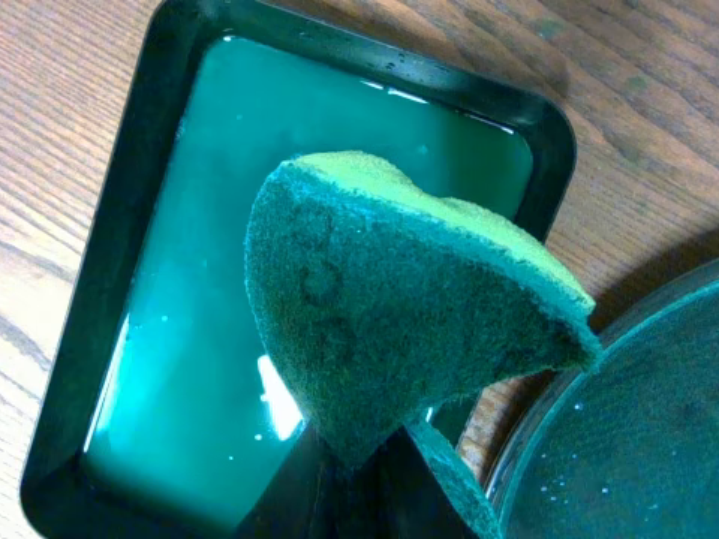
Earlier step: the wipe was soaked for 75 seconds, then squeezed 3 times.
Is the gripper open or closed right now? Closed on something soft
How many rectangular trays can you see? Just one
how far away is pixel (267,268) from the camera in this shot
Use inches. The camera is 3.0 inches from pixel (267,268).
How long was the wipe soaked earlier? It was soaked for 75 seconds.
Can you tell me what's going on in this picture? A gripper is holding a green and yellow sponge-like piece over a dark tray of teal liquid on a wooden surface, with part of a round dish beside it.
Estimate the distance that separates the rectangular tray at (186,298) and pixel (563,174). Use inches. roughly 7.7 inches
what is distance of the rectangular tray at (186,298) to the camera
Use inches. Looks like 10.1 inches.
